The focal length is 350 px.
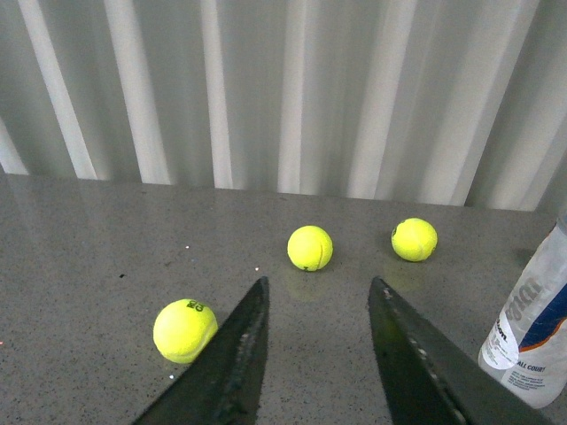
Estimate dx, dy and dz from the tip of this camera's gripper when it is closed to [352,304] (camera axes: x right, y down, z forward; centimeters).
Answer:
(8.5, 9.7, 38.2)

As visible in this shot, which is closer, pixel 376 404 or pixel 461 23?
pixel 376 404

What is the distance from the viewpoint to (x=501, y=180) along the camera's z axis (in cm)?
71.6

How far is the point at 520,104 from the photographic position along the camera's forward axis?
25.32 inches

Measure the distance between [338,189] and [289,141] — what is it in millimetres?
156

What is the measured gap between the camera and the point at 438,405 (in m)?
0.06

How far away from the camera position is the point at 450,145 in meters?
0.68

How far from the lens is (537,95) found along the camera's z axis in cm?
62.5

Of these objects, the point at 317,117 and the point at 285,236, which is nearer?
the point at 285,236

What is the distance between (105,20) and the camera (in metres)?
0.59

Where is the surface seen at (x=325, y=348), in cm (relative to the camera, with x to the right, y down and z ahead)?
(5.0, 15.5, 41.8)

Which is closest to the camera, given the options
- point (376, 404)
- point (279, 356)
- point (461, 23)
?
point (376, 404)

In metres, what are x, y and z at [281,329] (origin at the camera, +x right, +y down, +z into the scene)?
(-0.002, 0.140, 0.440)

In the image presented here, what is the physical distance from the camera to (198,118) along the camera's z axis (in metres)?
0.70

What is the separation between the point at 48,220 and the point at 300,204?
18.28 inches

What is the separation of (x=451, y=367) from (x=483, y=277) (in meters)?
0.56

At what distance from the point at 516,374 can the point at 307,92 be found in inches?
20.05

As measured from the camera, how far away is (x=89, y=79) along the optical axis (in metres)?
0.66

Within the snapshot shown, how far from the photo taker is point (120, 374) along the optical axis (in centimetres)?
37.5

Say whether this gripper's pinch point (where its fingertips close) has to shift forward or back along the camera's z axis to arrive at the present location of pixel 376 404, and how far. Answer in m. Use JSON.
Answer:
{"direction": "forward", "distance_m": 0.259}

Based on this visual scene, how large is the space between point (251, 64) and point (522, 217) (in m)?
0.61

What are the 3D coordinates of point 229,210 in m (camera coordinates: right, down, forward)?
(-0.105, -0.014, 0.684)

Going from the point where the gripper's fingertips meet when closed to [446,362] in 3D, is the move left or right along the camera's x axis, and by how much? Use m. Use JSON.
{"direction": "right", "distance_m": 0.022}

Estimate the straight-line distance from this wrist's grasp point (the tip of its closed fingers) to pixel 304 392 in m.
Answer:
0.31

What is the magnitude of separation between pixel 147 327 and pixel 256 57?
0.48 meters

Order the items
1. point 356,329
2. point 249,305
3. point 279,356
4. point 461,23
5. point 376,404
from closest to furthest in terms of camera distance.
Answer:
1. point 249,305
2. point 376,404
3. point 279,356
4. point 356,329
5. point 461,23

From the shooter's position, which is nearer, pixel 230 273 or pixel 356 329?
pixel 356 329
